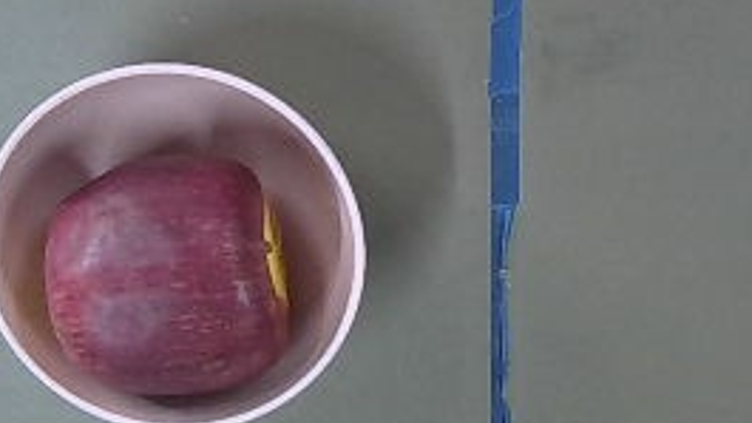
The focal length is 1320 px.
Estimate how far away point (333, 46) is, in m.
0.445
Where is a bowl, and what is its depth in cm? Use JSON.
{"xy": [117, 114], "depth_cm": 43.6}
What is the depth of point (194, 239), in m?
0.390
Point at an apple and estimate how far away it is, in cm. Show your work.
Location: (168, 305)
Endpoints: (167, 157), (167, 396)
Size in pixels = 396 − 157 = 239 px
True size ≈ 7.3 cm
Distance from the camera = focal length × true size ÷ size in pixels = 1320 × 7.3 ÷ 239 = 40.3 cm
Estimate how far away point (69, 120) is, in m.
0.422
